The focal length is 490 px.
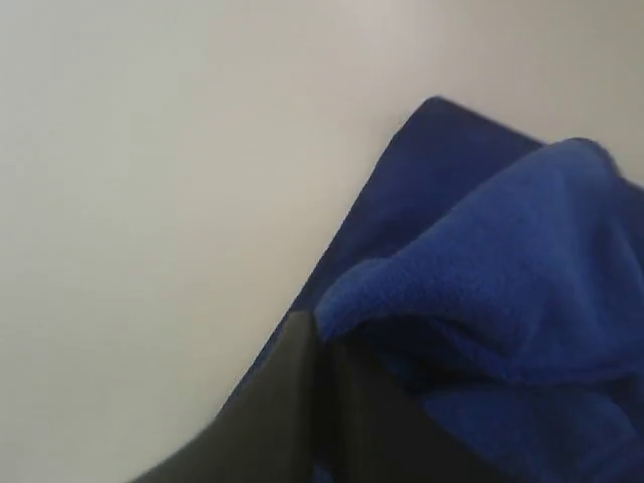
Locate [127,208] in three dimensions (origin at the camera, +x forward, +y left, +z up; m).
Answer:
(0.364, 0.141, 0.009)

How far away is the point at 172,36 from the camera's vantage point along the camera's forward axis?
15.71 inches

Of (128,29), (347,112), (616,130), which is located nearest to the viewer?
(616,130)

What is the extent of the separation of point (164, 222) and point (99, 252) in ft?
0.181

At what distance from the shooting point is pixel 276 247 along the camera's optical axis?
31.8cm

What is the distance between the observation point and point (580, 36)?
0.300 meters

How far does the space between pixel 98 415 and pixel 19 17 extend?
1.213 feet

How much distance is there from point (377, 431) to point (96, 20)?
0.459 meters

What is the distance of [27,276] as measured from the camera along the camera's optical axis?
0.373 m

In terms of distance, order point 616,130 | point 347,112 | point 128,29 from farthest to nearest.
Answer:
point 128,29
point 347,112
point 616,130

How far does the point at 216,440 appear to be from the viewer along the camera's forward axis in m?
0.067

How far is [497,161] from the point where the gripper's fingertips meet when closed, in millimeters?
200

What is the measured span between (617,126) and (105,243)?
1.107ft

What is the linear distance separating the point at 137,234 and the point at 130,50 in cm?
16.1

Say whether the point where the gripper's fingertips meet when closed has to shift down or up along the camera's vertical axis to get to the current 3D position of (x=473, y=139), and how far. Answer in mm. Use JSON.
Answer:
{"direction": "up", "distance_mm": 79}

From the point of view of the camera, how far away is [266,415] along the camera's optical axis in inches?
2.94

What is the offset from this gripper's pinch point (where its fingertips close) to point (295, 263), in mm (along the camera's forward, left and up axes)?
(190, 15, 5)

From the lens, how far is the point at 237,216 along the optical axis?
1.094 feet

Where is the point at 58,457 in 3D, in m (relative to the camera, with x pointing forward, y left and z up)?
(0.323, 0.169, -0.153)

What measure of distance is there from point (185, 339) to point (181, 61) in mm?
213

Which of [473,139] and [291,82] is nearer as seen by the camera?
[473,139]

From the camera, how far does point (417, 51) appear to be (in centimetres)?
33.1

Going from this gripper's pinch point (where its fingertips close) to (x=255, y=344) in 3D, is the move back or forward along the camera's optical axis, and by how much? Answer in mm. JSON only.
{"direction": "forward", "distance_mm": 182}

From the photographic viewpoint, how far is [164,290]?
33.4cm

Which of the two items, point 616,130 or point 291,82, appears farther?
point 291,82

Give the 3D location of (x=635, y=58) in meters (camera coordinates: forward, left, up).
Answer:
(0.285, -0.179, 0.092)

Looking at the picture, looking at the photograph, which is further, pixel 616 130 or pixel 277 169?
pixel 277 169
